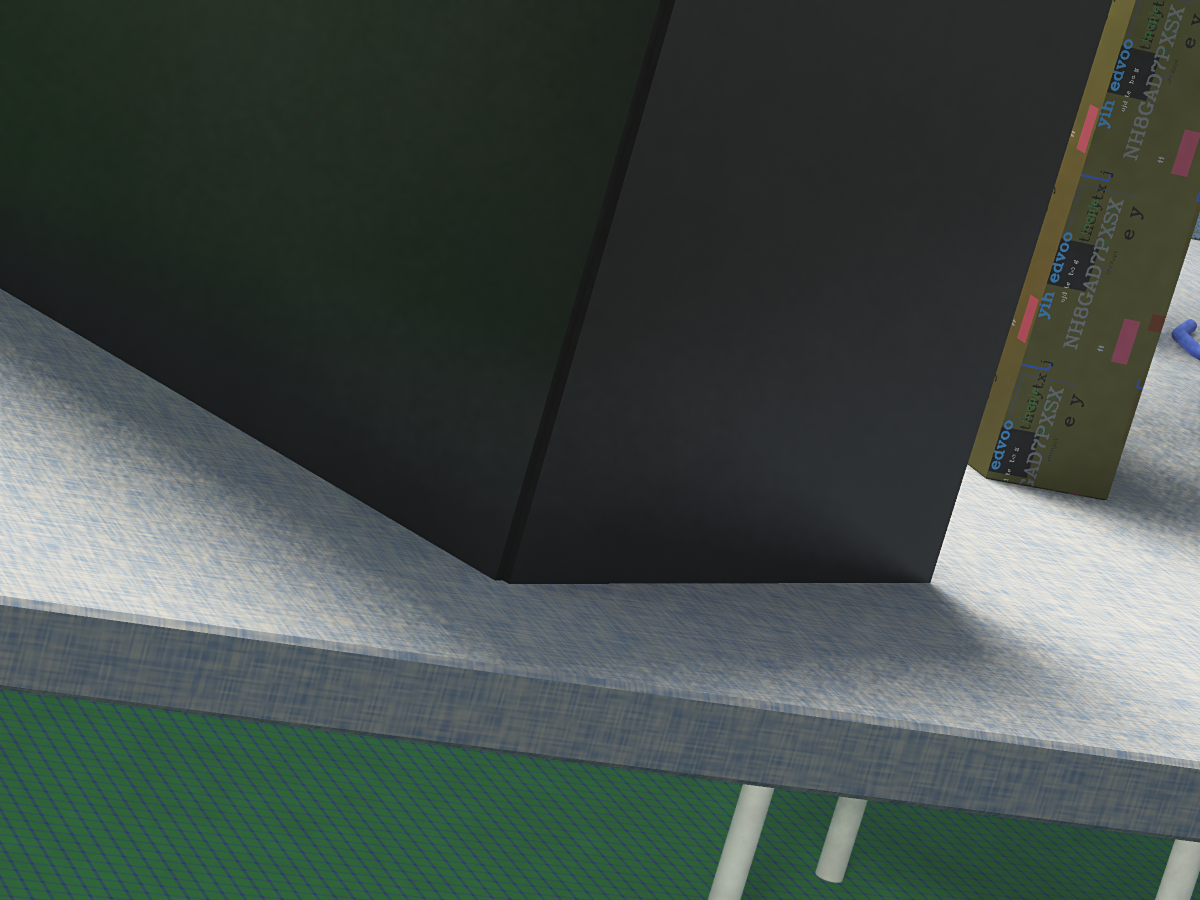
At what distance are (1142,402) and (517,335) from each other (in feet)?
2.075

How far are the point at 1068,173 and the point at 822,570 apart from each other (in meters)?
0.272

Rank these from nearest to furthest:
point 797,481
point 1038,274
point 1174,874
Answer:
point 797,481
point 1038,274
point 1174,874

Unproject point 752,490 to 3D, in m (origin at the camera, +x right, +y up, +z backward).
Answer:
(0.050, -0.013, -1.304)

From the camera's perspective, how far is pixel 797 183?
126.3 centimetres

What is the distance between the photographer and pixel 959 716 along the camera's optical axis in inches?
48.74

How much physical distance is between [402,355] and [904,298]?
17.3 centimetres

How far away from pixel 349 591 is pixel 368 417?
0.110 meters

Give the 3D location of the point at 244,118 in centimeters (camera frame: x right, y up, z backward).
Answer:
(-11.9, 11.1, -132.9)

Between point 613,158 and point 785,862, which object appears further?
point 785,862

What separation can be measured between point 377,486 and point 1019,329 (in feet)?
1.223

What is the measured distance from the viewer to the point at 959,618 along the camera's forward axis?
4.434 ft

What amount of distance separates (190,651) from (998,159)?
0.360 metres

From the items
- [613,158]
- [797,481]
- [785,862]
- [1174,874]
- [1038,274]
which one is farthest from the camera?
[785,862]

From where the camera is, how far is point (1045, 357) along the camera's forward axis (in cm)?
155.8

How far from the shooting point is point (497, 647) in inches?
46.19

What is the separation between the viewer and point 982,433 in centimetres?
157.4

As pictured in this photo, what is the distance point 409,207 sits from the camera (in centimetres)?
127.1

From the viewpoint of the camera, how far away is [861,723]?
1.209m

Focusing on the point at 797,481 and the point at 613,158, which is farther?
the point at 797,481

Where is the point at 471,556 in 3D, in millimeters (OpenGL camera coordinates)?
(-40, -33, -1247)

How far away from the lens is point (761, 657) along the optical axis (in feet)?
4.068
